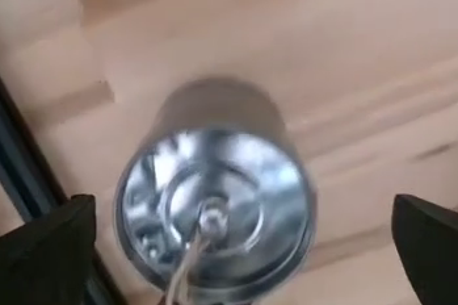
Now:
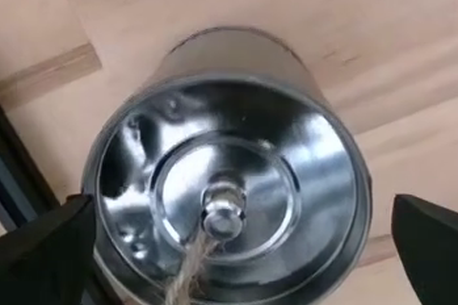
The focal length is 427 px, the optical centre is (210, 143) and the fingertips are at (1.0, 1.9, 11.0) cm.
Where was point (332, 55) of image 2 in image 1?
[297, 96]
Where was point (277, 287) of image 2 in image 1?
[252, 276]
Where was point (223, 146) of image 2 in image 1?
[213, 173]
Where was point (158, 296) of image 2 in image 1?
[165, 282]
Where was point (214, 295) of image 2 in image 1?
[206, 282]
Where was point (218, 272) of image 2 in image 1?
[209, 265]
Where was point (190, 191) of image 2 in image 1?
[189, 205]
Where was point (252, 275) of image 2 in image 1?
[234, 267]
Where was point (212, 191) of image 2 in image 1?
[205, 205]
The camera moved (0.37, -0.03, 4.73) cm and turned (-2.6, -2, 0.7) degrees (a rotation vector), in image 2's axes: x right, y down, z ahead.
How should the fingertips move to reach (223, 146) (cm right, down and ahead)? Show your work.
Same point in image 1: (213, 173)
Lens distortion: small
With the camera's turn undone = (213, 173) rotated by (2.6, 2, -0.7) degrees = (228, 153)
Disparity in y = 153 - 146 = 7 px, too small to triangulate
Depth by eye ≈ 10.6 cm
Right of the camera = (x - centre x) * depth / focal length = (223 - 210) * 10.6 / 427 = 0.3 cm
Down from the camera = (y - centre y) * depth / focal length = (146 - 143) * 10.6 / 427 = 0.1 cm
Offset = (right, down, depth) - fingertips = (0.3, 0.1, 10.6) - (1.0, 1.9, 11.0) = (-0.7, -1.8, -0.4) cm
If I closed now, would that point be between the fingertips? no
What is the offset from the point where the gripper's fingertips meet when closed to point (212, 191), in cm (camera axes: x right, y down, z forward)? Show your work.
Same point in image 1: (205, 205)
Lens distortion: small
With the camera's turn undone = (205, 205) rotated by (2.6, 2, -0.7) degrees = (221, 185)
Disparity in x = 221 - 212 = 9 px, too small to triangulate
Depth by eye ≈ 10.7 cm
Right of the camera = (x - centre x) * depth / focal length = (212 - 210) * 10.7 / 427 = 0.1 cm
Down from the camera = (y - centre y) * depth / focal length = (191 - 143) * 10.7 / 427 = 1.2 cm
Offset = (right, down, depth) - fingertips = (0.1, 1.2, 10.7) - (1.0, 1.9, 11.0) = (-0.9, -0.7, -0.3) cm
If I closed now, would that point be between the fingertips? yes
